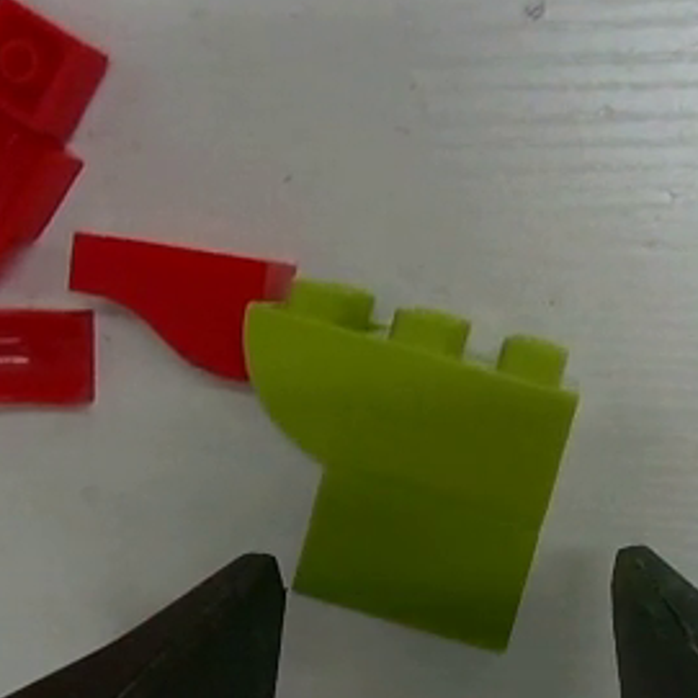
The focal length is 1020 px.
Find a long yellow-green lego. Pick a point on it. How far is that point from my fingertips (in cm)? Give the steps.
Where the fingertips would meet: pixel (445, 572), depth: about 14.9 cm
Long yellow-green lego: pixel (439, 446), depth: about 14.1 cm
Forward = object depth - fingertip depth = 14.1 - 14.9 = -0.8 cm
Right of the fingertips: about -0.1 cm
Down from the fingertips: about -1.8 cm
Total distance = sqrt(forward^2 + right^2 + down^2) = sqrt((-0.8)^2 + (-0.1)^2 + (-1.8)^2) = 2.0 cm
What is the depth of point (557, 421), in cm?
14.0
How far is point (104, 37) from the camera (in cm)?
16.8
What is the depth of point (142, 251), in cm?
16.0
